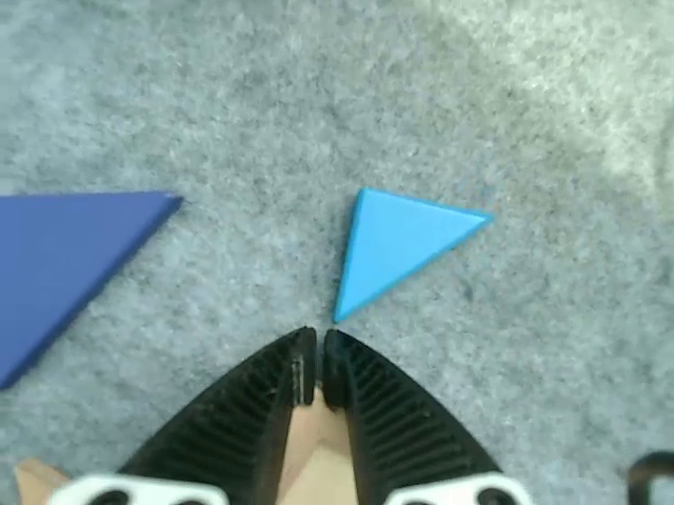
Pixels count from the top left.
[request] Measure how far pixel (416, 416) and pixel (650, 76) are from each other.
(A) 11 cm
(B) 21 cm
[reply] (A)
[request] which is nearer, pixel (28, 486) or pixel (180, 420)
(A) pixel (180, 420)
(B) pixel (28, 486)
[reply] (A)
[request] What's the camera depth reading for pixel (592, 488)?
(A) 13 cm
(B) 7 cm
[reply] (A)
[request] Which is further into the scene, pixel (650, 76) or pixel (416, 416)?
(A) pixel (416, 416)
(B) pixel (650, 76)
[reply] (B)
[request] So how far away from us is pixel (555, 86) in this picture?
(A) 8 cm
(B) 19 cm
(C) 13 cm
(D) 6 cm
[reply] (C)
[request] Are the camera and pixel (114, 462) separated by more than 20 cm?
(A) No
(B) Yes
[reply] (A)
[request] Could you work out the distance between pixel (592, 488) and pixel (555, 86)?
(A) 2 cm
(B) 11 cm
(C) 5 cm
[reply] (B)
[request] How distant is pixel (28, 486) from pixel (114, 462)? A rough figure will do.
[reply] 2 cm.
